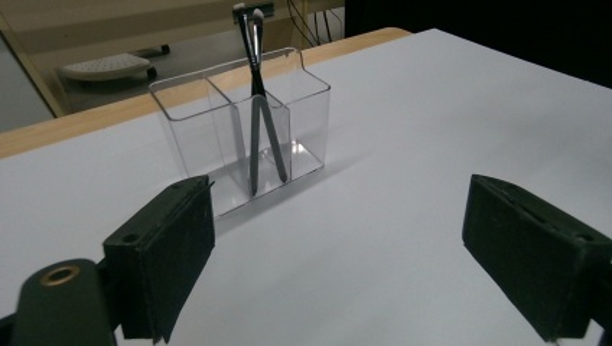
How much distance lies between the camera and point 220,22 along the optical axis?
4.624ft

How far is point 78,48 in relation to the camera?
45.07 inches

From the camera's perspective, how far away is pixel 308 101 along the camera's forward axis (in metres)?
0.246

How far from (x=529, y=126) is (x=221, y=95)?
35.5cm

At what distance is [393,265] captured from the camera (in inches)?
9.16

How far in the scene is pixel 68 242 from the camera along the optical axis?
0.245 metres

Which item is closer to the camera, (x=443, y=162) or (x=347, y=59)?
(x=443, y=162)

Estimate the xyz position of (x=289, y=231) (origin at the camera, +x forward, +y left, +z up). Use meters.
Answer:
(0.255, 0.014, -0.047)

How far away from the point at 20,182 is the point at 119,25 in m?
1.141

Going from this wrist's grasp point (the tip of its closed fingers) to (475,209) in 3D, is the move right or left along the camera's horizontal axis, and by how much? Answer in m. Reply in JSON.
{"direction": "right", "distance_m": 0.039}

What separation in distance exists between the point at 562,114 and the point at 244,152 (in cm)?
39.9

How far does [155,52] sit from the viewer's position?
78.24 inches

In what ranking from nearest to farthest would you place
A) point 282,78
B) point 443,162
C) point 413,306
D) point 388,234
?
point 413,306, point 388,234, point 282,78, point 443,162

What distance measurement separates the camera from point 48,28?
1.058 metres

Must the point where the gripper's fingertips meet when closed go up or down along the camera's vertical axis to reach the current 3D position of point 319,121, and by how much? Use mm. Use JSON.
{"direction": "up", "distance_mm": 51}

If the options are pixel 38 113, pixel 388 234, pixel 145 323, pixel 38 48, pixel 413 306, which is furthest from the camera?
pixel 38 113

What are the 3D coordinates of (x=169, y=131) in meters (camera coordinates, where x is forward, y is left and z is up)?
(0.220, 0.097, 0.029)

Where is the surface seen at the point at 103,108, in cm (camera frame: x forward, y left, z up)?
(42.3, 27.7, 8.8)

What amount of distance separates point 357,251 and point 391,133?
0.546ft

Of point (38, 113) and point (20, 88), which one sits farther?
point (38, 113)

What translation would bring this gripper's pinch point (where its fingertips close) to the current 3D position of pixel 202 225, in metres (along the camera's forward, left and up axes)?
(-0.026, 0.039, -0.007)

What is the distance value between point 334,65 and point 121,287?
471mm

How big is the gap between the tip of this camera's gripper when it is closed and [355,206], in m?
0.166

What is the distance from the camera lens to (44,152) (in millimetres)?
327

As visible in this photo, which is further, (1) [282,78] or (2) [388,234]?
(1) [282,78]

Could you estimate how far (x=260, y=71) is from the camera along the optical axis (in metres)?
0.258

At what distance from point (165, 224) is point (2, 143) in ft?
1.454
